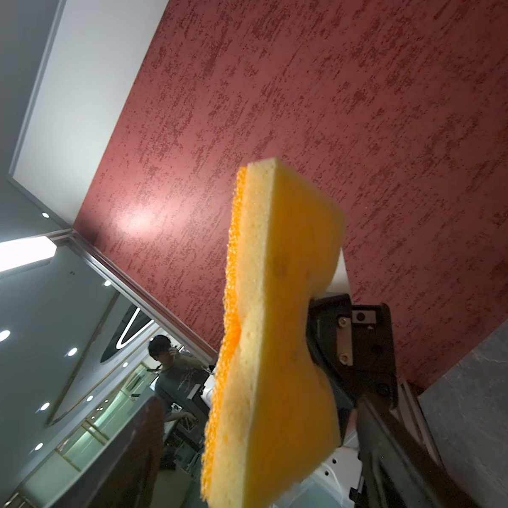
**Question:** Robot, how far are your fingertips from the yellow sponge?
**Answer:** It measures 0.8 inches.

